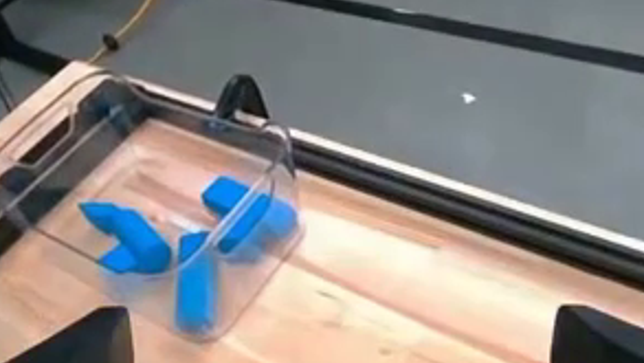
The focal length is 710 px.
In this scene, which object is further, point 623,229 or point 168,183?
point 623,229

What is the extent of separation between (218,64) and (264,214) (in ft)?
6.291

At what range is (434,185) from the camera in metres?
0.618

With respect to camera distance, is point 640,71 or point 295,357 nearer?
point 295,357

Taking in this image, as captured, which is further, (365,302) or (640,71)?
(640,71)

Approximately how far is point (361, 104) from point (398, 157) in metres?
0.269

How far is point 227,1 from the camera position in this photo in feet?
9.017

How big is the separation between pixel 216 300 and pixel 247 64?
1911 mm

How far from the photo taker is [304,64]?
7.714 feet

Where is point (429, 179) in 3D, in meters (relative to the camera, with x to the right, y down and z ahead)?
(0.092, -0.001, 0.626)

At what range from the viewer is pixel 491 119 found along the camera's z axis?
1.991 metres

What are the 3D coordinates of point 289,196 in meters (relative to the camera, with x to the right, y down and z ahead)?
(-0.030, 0.014, 0.636)

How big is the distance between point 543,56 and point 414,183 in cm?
165.2

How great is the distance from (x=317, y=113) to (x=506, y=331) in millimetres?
1680

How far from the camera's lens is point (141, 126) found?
785 millimetres

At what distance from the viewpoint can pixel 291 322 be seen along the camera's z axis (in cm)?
56.3

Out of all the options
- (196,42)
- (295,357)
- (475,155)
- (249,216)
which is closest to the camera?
(295,357)

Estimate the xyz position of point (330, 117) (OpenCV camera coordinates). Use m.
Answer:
(0.024, -0.187, 2.143)

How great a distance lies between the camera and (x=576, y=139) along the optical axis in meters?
1.872

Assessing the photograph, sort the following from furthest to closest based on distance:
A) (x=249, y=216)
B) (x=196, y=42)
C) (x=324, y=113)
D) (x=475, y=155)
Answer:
1. (x=196, y=42)
2. (x=324, y=113)
3. (x=475, y=155)
4. (x=249, y=216)

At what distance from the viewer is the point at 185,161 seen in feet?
2.381

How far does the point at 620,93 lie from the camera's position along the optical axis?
6.424ft

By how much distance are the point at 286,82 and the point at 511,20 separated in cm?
72.5
